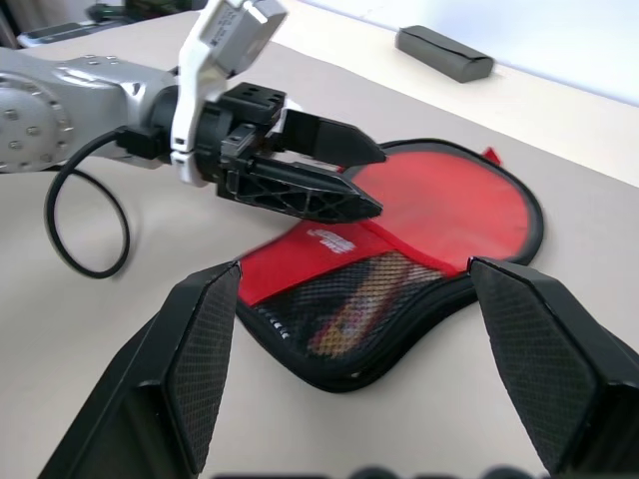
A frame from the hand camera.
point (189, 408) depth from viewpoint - 6.7 centimetres
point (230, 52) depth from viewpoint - 22.2 centimetres
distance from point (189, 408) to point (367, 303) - 19.9 centimetres
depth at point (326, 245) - 29.0 centimetres
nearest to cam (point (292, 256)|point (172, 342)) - Point (172, 342)
